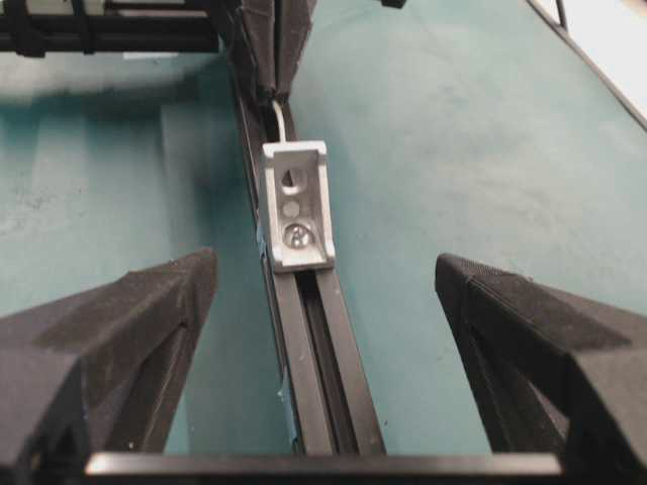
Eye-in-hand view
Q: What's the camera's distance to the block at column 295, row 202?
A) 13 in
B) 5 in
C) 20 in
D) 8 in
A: D
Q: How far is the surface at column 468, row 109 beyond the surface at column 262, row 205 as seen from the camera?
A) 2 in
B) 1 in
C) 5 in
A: C
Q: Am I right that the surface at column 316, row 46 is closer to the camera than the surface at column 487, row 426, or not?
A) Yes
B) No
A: B
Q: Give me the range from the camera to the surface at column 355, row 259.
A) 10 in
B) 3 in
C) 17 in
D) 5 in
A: A
